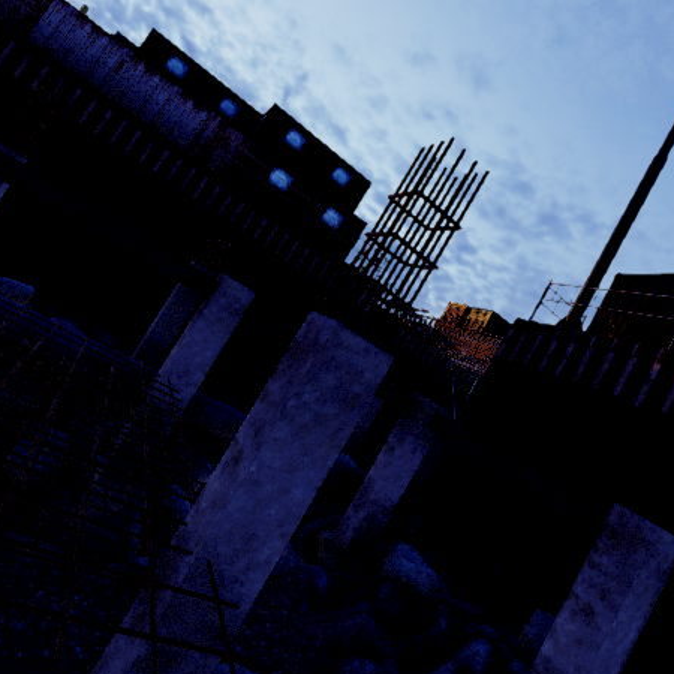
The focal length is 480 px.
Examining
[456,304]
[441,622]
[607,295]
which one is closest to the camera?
[441,622]

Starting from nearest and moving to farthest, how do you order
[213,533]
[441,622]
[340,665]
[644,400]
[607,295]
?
1. [213,533]
2. [340,665]
3. [441,622]
4. [644,400]
5. [607,295]

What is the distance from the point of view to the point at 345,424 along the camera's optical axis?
151 inches

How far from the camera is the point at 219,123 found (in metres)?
18.8

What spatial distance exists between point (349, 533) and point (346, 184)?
1805cm

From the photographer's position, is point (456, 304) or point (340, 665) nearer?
point (340, 665)

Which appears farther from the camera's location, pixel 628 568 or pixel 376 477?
pixel 376 477

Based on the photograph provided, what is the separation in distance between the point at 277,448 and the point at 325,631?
17.9 ft

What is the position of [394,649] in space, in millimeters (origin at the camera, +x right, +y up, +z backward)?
(927, -4966, -7925)

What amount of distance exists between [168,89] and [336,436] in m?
18.6

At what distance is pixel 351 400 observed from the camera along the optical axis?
382 cm

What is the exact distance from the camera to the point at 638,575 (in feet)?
18.8

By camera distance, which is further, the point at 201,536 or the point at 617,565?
the point at 617,565

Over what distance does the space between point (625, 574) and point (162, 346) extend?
1100 centimetres

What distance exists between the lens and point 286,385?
3813 millimetres

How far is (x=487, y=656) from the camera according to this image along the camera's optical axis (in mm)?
7672

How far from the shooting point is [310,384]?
3665mm

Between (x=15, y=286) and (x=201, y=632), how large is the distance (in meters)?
11.8

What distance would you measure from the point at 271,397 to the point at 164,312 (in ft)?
31.8

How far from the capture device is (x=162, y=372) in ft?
27.3

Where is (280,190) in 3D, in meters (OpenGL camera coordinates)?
(-2.40, 6.29, -20.26)

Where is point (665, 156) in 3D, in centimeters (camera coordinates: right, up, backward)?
(889, 490, -1246)

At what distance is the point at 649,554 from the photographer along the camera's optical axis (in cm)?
575
